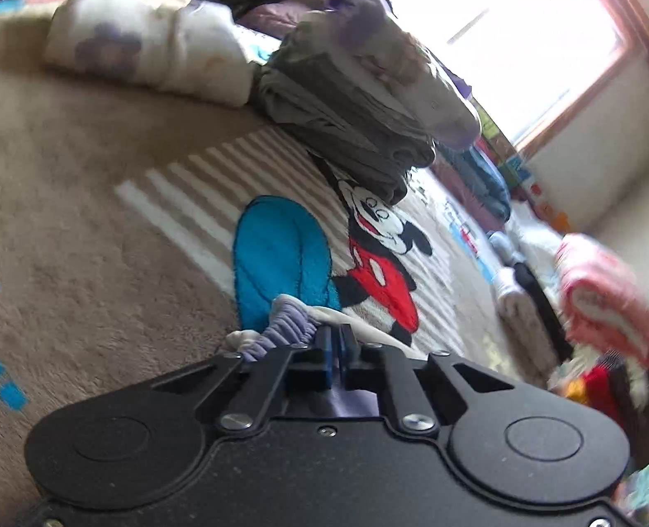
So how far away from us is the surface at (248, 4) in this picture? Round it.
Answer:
~1.06 m.
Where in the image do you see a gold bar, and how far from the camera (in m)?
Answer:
No gold bar in this image.
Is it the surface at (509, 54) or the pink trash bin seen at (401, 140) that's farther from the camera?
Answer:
Not in the image.
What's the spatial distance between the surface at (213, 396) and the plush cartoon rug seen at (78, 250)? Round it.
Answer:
~0.08 m.
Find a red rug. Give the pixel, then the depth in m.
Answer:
Not in this picture.
